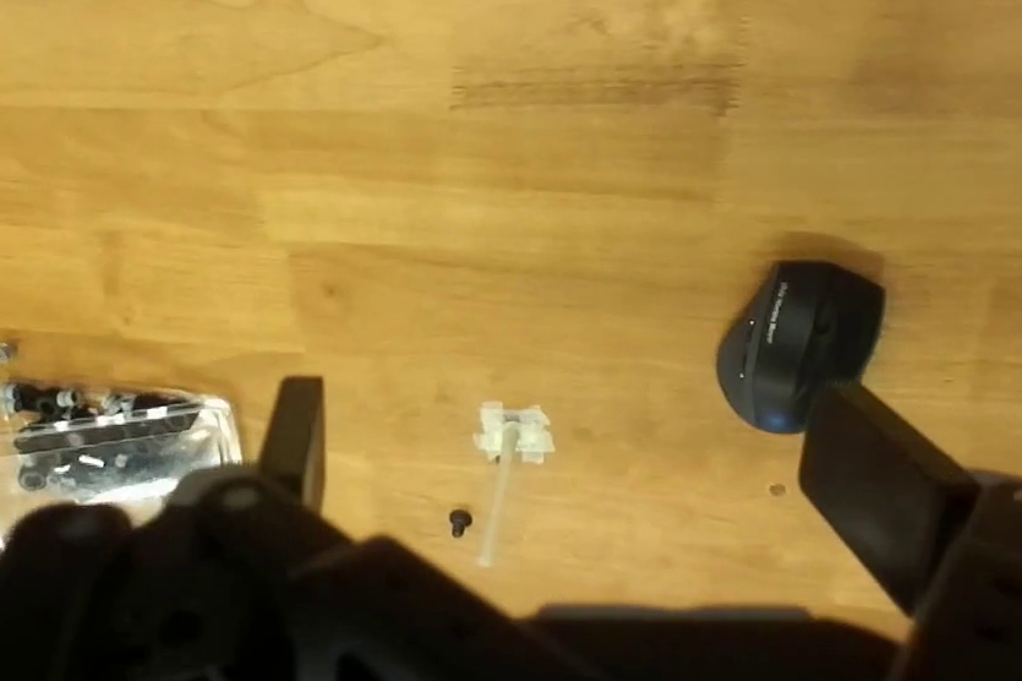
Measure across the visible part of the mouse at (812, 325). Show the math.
Physical size ≈ 9.2 cm
Endpoints: (746, 421), (850, 271)
Apparent size = √((850 − 746)² + (421 − 271)²) = 183 px
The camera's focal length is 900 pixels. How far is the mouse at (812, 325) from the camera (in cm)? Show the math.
Distance from the camera = focal length × physical size ÷ apparent size = 900 × 9.2 ÷ 183 = 45.2 cm
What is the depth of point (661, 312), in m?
0.484
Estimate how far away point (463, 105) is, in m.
0.453
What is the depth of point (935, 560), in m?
0.125
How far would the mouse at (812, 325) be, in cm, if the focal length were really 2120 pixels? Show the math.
Distance from the camera = focal length × physical size ÷ apparent size = 2120 × 9.2 ÷ 183 = 106.6 cm
